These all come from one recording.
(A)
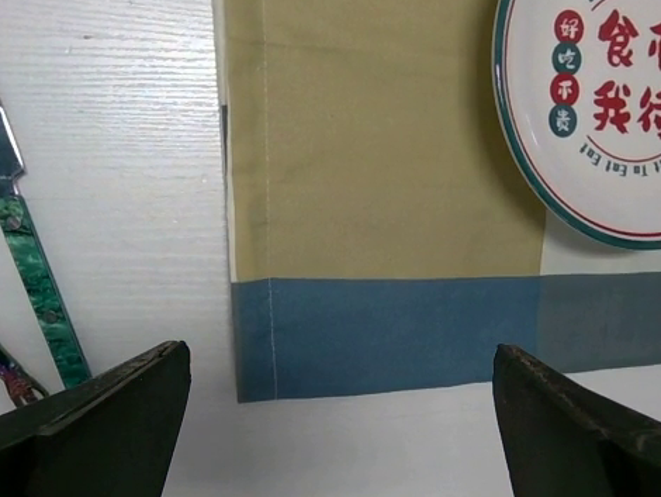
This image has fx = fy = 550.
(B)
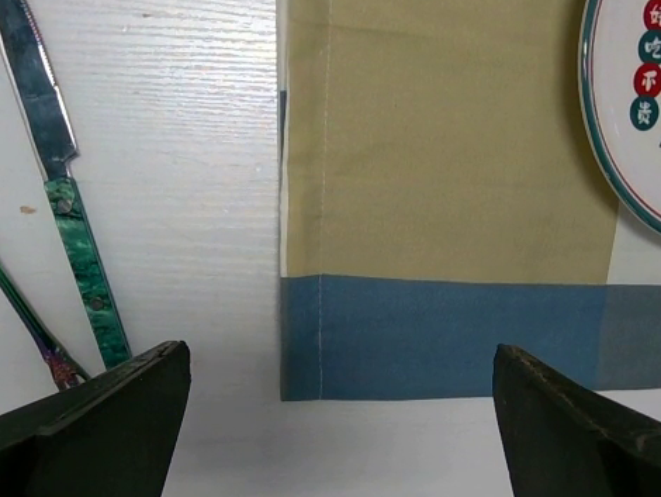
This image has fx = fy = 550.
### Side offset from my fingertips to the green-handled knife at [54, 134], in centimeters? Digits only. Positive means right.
-13.1

